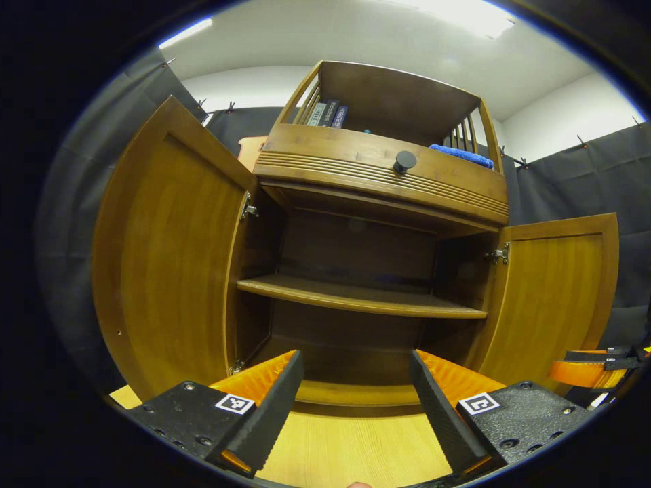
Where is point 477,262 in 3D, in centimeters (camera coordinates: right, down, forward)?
(37.8, 5.3, 44.8)

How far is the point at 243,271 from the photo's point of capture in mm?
434

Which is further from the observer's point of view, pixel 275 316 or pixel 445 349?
pixel 275 316

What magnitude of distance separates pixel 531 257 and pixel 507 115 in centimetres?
210.1

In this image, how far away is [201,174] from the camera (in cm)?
24.5

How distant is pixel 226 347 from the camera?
1.166 ft

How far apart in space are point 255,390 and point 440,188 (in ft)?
1.462

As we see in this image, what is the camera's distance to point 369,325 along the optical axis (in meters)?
0.723

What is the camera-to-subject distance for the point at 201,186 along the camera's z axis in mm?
253

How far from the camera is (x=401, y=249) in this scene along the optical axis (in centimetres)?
71.8

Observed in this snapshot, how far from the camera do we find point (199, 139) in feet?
0.681

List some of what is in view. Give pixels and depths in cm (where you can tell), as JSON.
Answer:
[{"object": "wooden shoe cabinet", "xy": [374, 204], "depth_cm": 40.1}, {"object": "blue cloth", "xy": [462, 154], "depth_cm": 40.6}, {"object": "light wooden board", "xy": [346, 448]}, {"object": "black knob", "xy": [403, 161], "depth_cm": 34.5}]

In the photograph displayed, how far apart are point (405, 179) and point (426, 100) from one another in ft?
1.834

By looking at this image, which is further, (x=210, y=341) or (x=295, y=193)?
(x=295, y=193)

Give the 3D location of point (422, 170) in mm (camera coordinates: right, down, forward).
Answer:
(187, -170, 380)

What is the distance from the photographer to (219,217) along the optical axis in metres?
0.320

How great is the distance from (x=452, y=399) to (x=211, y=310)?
0.364 meters

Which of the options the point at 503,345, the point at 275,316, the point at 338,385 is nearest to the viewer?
the point at 503,345
